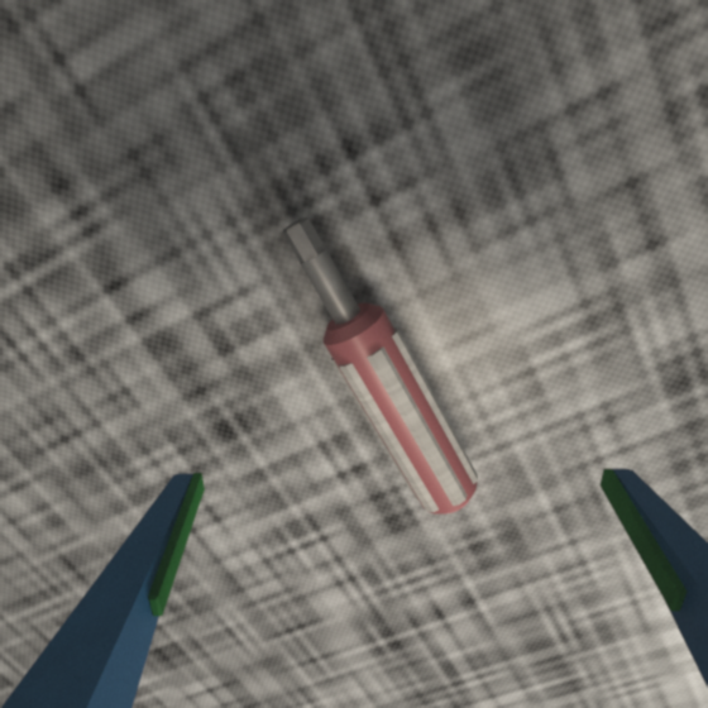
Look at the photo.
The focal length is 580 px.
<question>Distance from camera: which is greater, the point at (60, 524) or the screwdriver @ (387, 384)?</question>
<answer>the point at (60, 524)</answer>
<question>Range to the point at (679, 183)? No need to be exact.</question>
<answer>about 161 mm</answer>
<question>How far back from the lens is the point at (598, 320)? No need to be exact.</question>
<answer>about 179 mm</answer>
